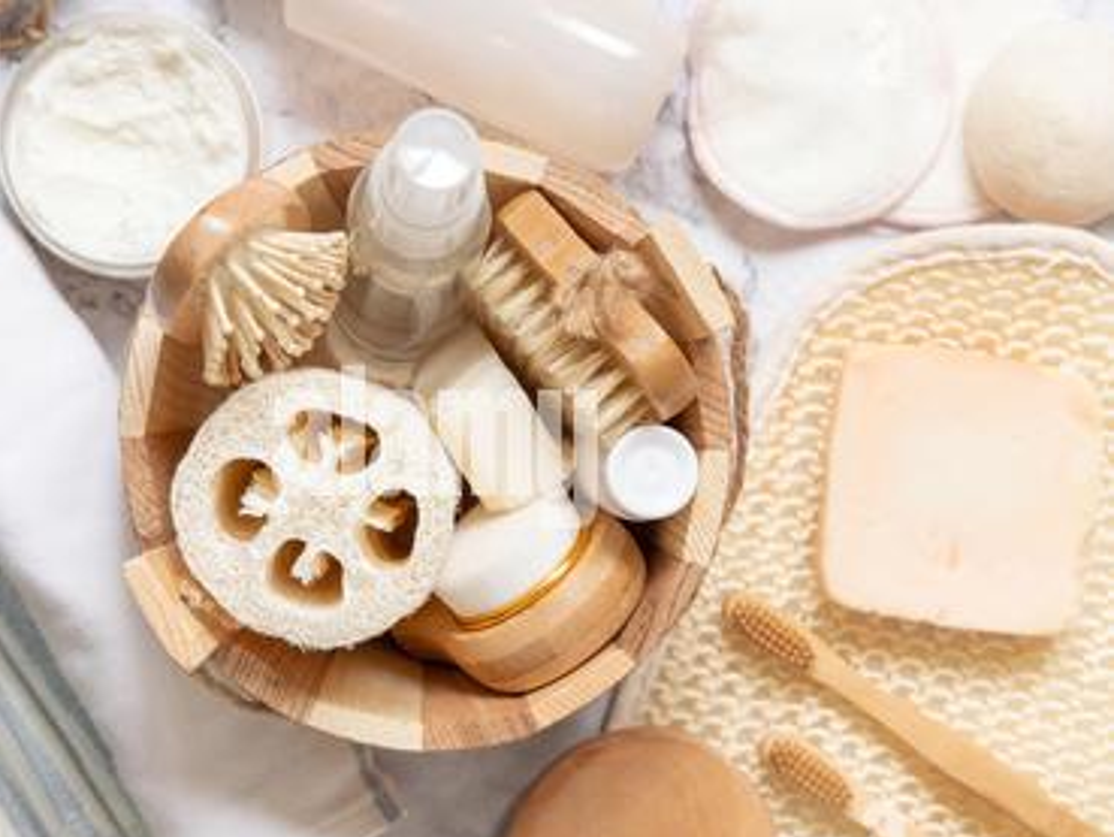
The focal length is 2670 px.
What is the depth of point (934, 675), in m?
0.947
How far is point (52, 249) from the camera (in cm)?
91.8
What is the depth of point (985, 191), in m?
0.956
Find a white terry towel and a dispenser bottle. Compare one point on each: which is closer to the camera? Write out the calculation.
White terry towel: at (52, 497), depth ≈ 89.8 cm
Dispenser bottle: at (412, 246), depth ≈ 80.8 cm
Compare the depths: 80.8 < 89.8
Closer: dispenser bottle
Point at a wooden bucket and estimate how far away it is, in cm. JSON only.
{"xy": [381, 669], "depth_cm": 86.5}
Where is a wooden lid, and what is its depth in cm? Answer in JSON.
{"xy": [638, 832], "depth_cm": 93.5}
